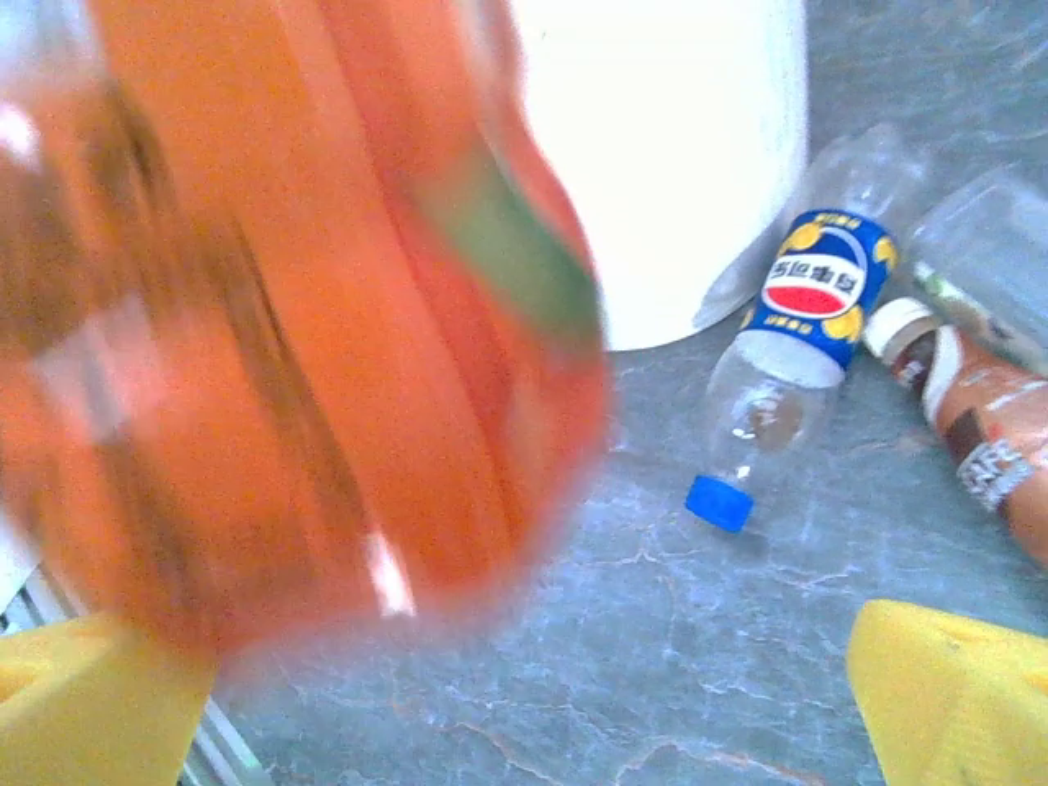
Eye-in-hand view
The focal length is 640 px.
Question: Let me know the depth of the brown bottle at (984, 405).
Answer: Roughly 10.7 inches.

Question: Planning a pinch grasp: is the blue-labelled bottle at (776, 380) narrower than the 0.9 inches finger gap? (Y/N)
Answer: N.

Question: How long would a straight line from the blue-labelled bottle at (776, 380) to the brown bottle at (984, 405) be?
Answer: Roughly 3.4 inches.

